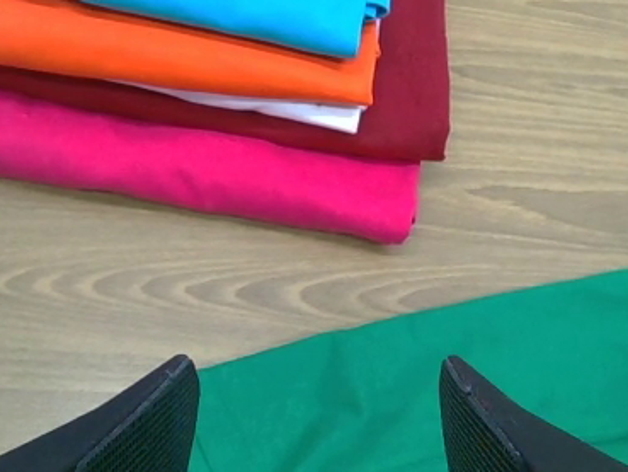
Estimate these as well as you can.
Prompt: Looking at this photo, what's the depth of the spot at (x=254, y=203)? A rough figure will do.
Response: That's 15 inches.

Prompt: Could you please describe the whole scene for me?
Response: Several pieces of folded fabric in blue, orange, white, dark red and bright pink lie together at the upper left of a wood-grain surface. A green piece of fabric is spread out at the lower right. Two dark gripper fingers reach in from the bottom edge.

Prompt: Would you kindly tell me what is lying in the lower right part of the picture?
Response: It is a piece of green fabric, possibly a garment.

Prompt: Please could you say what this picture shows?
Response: The picture shows colourful folded cloths and a spread-out cloth on a wood-grain surface, seen from above a dark two-fingered gripper.

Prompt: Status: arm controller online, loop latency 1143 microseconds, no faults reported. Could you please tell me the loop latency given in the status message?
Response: The loop latency is 1143 microseconds.

